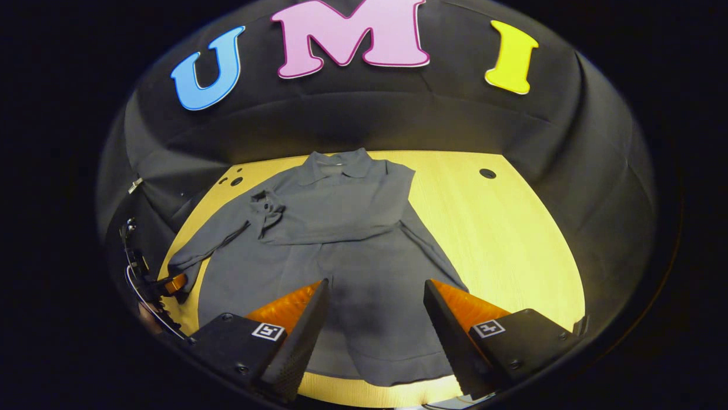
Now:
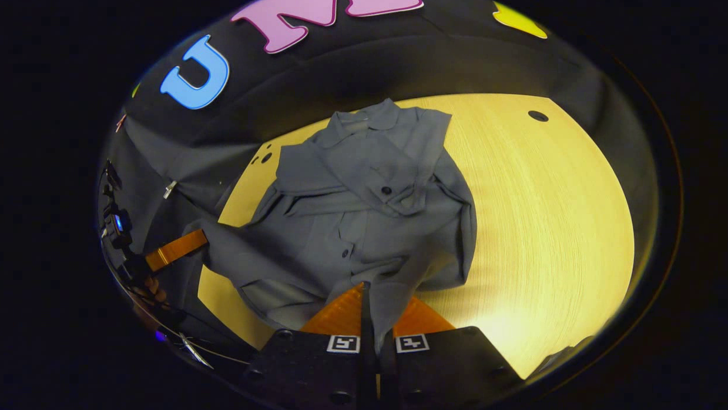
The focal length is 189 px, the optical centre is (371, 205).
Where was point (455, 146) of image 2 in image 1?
[416, 198]
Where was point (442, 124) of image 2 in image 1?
[408, 179]
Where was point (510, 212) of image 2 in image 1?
[459, 250]
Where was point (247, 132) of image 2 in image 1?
[223, 150]
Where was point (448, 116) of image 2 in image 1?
[412, 172]
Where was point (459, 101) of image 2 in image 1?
[422, 157]
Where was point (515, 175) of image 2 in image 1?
[463, 222]
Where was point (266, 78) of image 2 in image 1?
[263, 102]
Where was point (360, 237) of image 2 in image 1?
[336, 269]
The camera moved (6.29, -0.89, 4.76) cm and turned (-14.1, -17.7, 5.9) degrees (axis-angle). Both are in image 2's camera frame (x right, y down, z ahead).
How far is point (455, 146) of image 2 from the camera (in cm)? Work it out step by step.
In image 1: (416, 198)
Lens distortion: too large to triangulate
Depth ≈ 31.5 cm
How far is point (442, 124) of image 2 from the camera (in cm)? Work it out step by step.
In image 1: (408, 179)
Lens distortion: too large to triangulate
Depth ≈ 33.1 cm
